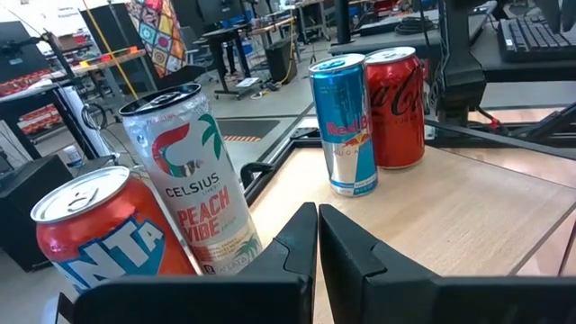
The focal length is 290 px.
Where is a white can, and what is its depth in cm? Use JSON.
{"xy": [171, 126], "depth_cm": 17.4}
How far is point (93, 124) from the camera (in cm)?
294.4
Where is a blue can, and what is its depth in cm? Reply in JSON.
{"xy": [337, 73], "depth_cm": 24.4}
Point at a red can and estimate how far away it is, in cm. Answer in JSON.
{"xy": [106, 238], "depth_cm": 15.7}
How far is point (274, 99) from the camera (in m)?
3.821
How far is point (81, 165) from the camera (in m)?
2.986
